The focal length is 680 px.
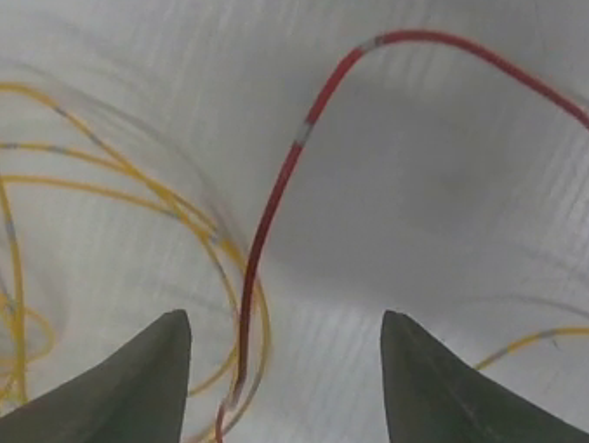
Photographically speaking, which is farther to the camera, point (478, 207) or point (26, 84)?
point (26, 84)

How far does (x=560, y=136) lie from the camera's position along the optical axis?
0.154 metres

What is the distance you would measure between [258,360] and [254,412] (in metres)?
0.017

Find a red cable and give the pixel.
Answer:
(259, 226)

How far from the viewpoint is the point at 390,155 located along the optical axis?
16.4 cm

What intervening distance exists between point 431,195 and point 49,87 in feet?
0.343

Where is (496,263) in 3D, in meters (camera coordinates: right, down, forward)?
(0.049, 0.010, 0.164)

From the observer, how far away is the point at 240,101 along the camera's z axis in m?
0.170

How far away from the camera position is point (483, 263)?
16.5 centimetres

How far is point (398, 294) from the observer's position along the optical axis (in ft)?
0.566

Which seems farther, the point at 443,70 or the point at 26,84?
the point at 26,84

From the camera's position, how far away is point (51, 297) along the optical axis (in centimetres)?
20.0

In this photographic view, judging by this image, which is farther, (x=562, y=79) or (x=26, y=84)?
(x=26, y=84)

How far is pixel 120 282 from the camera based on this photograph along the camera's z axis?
192 mm

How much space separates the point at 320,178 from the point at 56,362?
0.103 metres

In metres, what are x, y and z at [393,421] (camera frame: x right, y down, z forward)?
(0.020, 0.040, 0.135)

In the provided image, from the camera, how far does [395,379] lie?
5.20 inches

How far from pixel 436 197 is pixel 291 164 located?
0.037 m
